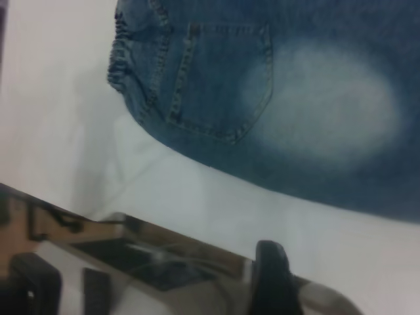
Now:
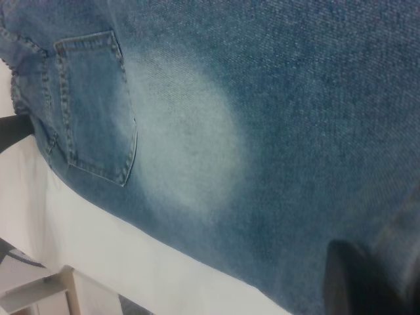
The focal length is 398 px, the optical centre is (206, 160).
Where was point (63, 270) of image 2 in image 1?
[112, 216]
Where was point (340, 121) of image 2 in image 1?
out of view
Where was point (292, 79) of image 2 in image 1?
out of view
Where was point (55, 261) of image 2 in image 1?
[102, 210]
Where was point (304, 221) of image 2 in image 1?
out of view
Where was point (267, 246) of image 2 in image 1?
[389, 188]
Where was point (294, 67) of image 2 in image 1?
out of view
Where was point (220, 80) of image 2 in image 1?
[377, 61]
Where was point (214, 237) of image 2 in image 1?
[336, 180]
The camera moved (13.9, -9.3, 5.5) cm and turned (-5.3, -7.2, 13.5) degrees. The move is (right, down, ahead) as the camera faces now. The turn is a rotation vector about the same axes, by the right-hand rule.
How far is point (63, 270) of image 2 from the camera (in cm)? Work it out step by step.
Same point in image 1: (112, 216)
Lens distortion: small
Without the rotation = (112, 216) rotated by (5.3, 7.2, -13.5) degrees = (175, 192)
Parallax in x = 175 - 63 = 112 px
Pixels from centre = 175 - 206 = -31 px
Depth = (focal length · move right - pixels from centre · move ahead) / parallax = (398 · 13.9 - (-31) · 5.5) / 112 = (5532.2 - (-170.5)) / 112 = 5702.7 / 112 = 50.9 cm
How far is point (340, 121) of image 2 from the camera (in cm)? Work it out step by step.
Same point in image 1: out of view, so can't triangulate
Depth by eye ≈ 18.9 cm
